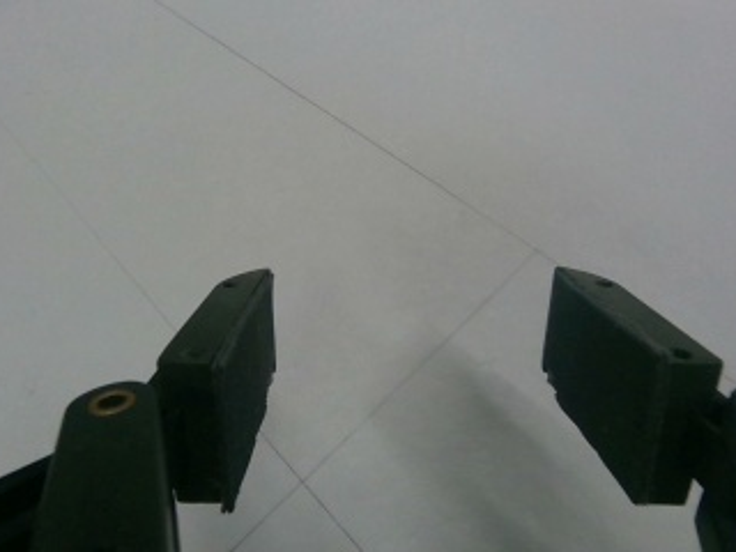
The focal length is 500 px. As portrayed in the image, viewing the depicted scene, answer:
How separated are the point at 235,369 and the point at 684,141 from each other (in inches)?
6.81

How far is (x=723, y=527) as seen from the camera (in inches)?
2.44

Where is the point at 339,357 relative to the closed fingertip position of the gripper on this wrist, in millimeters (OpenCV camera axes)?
(-16, 15, 28)

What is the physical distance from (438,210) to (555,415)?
0.07 meters

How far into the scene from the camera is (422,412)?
13.1cm

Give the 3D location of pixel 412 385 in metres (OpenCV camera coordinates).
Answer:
(0.012, 0.029, 0.135)

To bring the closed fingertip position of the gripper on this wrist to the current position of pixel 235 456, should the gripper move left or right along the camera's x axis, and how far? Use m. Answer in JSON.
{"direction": "left", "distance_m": 0.028}

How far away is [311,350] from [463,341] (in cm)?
4.3

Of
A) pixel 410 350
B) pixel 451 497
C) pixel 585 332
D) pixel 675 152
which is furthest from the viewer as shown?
pixel 675 152

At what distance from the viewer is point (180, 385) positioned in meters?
0.07

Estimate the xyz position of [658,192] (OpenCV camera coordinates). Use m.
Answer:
(0.094, -0.027, 0.162)

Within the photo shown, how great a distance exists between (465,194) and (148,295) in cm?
10.8

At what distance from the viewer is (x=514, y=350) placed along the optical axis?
13.8 cm

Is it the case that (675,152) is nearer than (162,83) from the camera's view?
Yes

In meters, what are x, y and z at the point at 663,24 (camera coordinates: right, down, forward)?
(0.122, -0.104, 0.206)

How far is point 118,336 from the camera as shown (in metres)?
0.15

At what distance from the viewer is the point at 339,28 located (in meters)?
0.22

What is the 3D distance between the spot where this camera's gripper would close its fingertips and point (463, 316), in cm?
3.8

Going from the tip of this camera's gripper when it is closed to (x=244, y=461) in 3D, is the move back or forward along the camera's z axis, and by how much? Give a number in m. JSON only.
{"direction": "back", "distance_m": 0.034}

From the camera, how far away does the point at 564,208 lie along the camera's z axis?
16.2cm

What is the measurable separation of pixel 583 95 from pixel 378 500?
16.1cm

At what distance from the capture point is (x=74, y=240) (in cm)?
17.0

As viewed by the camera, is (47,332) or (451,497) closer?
(451,497)

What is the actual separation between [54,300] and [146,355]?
40mm

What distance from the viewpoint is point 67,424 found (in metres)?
0.06

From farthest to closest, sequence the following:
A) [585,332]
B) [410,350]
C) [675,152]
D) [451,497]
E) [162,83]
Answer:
[162,83] → [675,152] → [410,350] → [451,497] → [585,332]

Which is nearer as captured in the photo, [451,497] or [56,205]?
[451,497]
